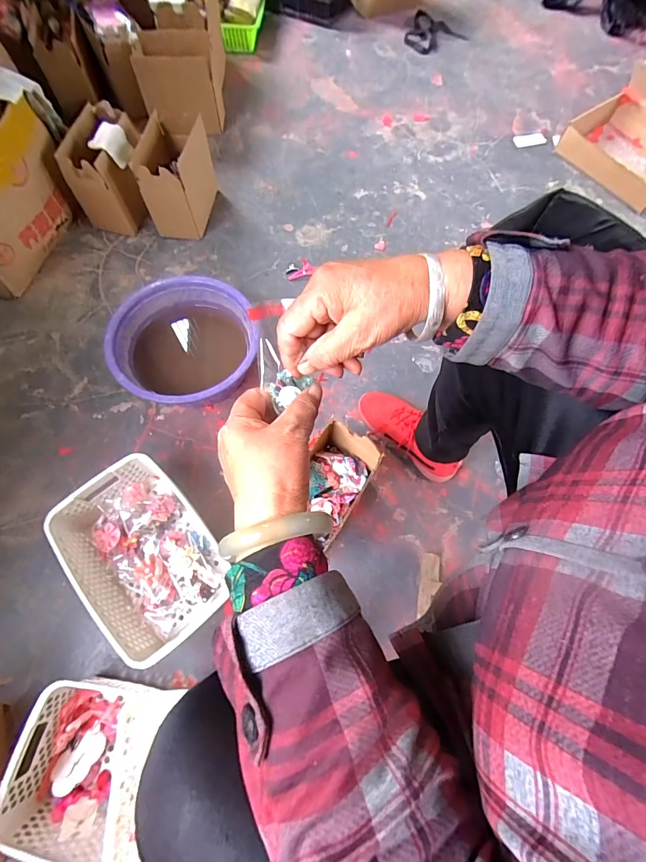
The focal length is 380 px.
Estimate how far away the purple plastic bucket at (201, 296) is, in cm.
79.4
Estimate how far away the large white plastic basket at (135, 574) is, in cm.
64.4
